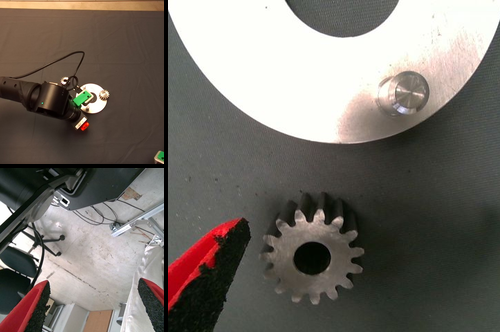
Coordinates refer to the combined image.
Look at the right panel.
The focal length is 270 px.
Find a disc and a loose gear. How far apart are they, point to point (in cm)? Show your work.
Disc: at (271, 83), depth: about 11.0 cm
Loose gear: at (312, 258), depth: about 11.6 cm
Offset in the image plane: about 7.5 cm
Depth offset = 11.6 - 11.0 = 0.6 cm
Straight-line distance = sqrt(offset in the image plane^2 + depth offset^2) = sqrt(7.5^2 + 0.6^2) = 7.5 cm
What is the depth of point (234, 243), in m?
0.085
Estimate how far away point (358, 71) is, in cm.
11.1
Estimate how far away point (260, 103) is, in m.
0.111
